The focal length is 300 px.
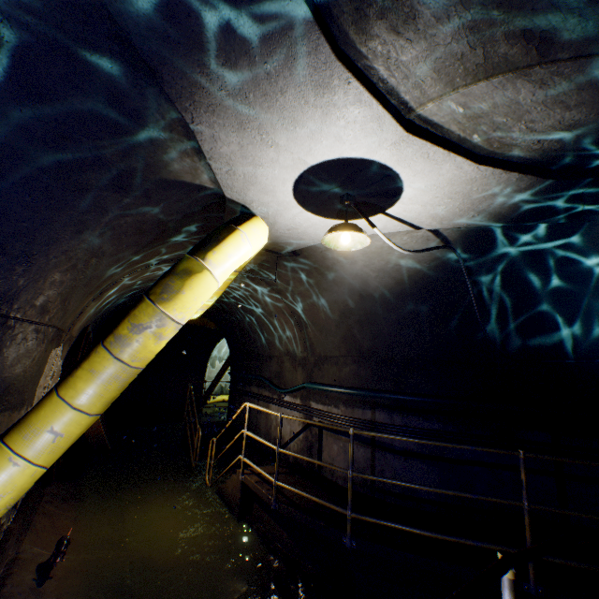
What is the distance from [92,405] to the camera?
2363 millimetres

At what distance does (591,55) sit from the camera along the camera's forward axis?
4.37 ft

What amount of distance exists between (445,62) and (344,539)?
15.6 ft

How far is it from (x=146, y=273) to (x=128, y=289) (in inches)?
41.7

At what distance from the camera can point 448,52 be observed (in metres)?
1.65

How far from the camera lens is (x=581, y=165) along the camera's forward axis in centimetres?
259

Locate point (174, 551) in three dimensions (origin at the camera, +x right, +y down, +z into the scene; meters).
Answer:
(-1.97, 3.98, 4.73)

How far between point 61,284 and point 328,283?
3703mm

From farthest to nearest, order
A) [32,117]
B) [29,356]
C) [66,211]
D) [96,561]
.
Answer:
[96,561], [29,356], [66,211], [32,117]

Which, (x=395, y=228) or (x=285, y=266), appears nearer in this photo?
(x=395, y=228)

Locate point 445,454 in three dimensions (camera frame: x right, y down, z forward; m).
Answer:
(2.25, 2.38, 4.60)

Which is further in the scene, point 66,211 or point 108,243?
point 108,243

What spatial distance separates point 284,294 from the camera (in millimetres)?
6336

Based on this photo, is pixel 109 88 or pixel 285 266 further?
pixel 285 266

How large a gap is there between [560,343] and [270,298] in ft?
17.0

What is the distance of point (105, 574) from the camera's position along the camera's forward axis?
3.94 m

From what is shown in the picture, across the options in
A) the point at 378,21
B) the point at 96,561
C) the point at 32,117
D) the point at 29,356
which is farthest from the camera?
the point at 96,561

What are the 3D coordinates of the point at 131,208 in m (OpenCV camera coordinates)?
(-1.75, -0.95, 3.12)

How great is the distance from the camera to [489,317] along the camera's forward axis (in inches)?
179

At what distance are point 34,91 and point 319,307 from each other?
4.64 meters

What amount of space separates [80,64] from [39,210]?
1233 millimetres

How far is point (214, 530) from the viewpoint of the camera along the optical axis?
5418 mm

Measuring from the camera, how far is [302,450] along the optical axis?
253 inches
